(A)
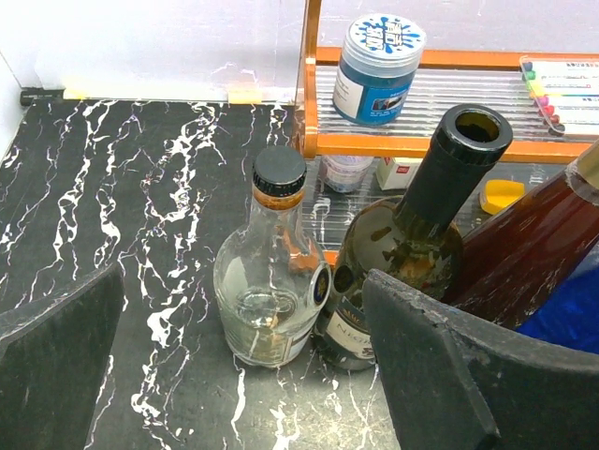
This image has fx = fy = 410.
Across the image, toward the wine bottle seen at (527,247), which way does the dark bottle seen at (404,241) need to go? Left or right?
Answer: right
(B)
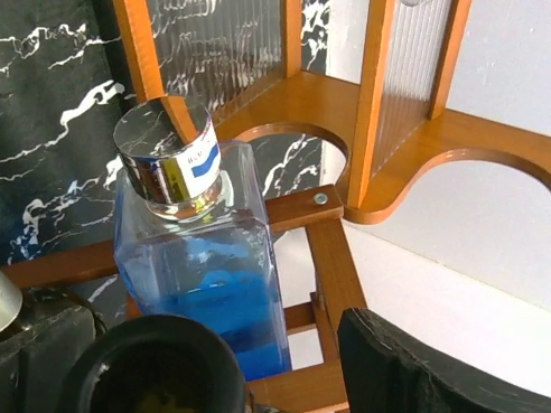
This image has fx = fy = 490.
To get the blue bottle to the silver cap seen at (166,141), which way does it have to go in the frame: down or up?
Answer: up
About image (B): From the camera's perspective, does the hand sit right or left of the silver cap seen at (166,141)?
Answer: right
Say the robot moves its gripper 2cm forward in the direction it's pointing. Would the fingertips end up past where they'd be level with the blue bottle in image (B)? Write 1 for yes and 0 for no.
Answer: 0
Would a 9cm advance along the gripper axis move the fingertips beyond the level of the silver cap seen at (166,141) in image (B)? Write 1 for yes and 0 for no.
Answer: 1
